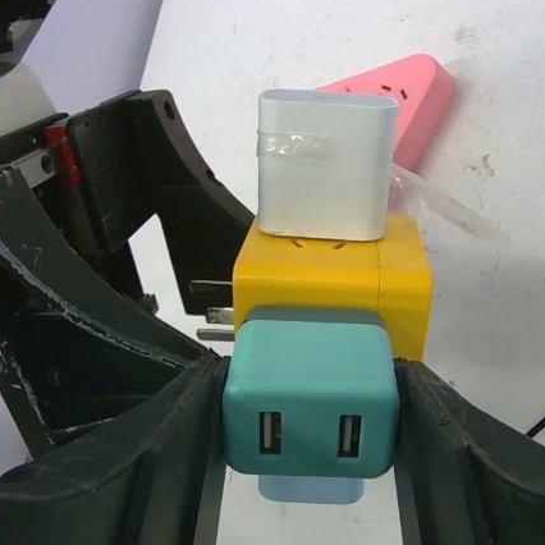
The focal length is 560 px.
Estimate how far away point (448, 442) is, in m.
0.086
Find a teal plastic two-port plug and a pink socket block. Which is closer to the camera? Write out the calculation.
Teal plastic two-port plug: pixel (312, 403), depth ≈ 12.1 cm
Pink socket block: pixel (411, 79), depth ≈ 33.7 cm
Depths: 12.1 < 33.7
Closer to the camera: teal plastic two-port plug
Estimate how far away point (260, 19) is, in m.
0.534
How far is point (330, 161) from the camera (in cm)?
16.7
